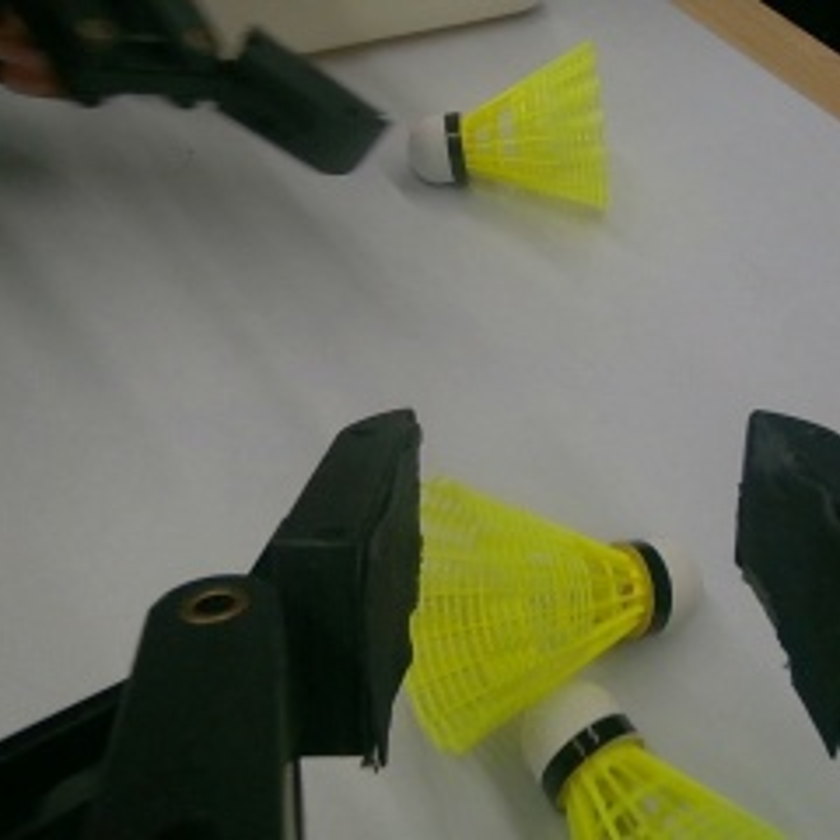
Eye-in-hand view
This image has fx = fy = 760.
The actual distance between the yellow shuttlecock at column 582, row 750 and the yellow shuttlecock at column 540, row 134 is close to 9 inches.
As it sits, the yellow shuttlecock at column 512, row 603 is 1 inch tall.
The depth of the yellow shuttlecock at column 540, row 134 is 12 inches.
